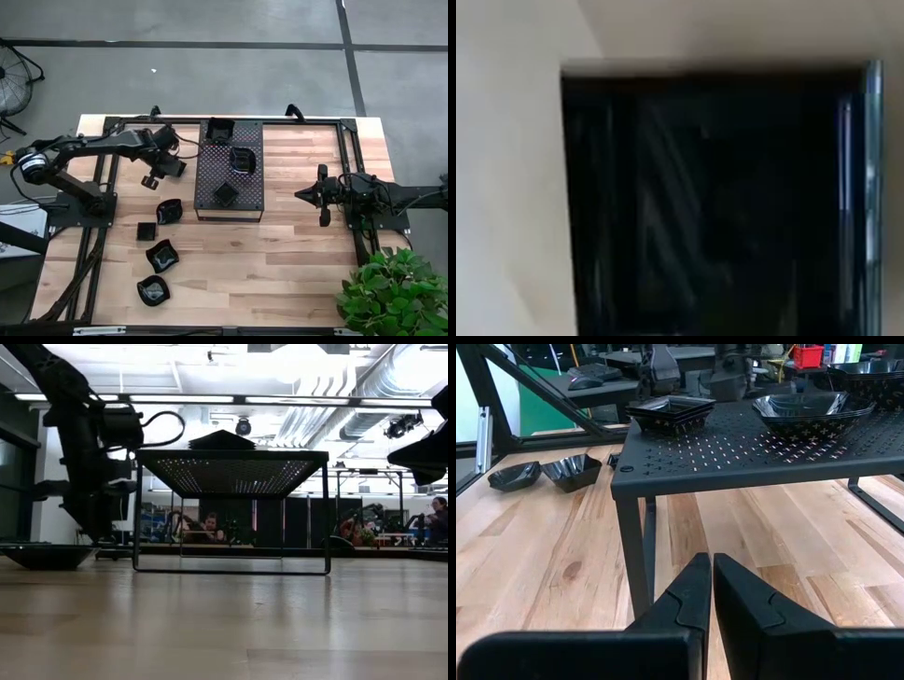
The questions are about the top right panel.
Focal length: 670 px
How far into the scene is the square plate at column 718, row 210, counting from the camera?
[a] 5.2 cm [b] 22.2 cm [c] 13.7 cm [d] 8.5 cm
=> [c] 13.7 cm
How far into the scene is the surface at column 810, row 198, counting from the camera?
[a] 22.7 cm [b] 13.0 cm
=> [b] 13.0 cm
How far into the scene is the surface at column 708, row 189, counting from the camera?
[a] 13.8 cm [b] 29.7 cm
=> [a] 13.8 cm
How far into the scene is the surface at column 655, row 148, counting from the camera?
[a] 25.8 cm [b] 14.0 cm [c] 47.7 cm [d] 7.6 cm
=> [b] 14.0 cm
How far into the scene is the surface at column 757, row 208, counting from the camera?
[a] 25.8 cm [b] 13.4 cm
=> [b] 13.4 cm
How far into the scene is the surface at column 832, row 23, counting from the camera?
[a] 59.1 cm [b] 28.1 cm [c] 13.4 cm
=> [c] 13.4 cm
